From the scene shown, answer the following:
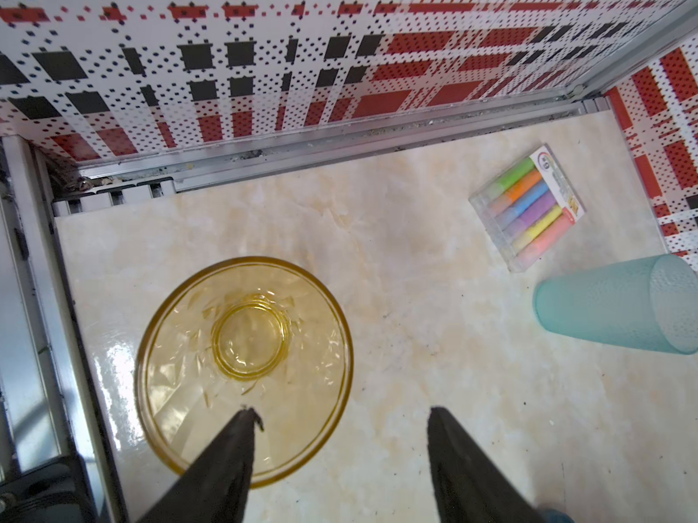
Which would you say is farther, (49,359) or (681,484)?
(681,484)

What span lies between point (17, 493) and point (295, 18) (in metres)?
0.34

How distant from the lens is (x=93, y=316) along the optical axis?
214mm

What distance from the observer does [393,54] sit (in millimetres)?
277

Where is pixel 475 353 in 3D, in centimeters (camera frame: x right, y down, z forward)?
(13.4, 9.2, 32.0)

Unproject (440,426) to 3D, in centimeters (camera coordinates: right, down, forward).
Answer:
(2.6, 4.4, 8.5)

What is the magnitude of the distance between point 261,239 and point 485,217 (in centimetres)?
25.2

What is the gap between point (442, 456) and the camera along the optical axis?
0.273 feet

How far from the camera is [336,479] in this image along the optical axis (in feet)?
0.83

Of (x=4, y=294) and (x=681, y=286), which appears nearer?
(x=4, y=294)

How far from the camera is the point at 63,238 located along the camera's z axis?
21.5cm

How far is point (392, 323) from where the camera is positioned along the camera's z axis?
293 millimetres

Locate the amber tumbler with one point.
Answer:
(243,362)

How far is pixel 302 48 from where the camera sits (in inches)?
9.13

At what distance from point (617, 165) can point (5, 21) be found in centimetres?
65.2

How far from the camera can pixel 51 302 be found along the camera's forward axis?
0.672ft

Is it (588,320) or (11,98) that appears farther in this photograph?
(588,320)

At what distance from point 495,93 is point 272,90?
35.3 cm
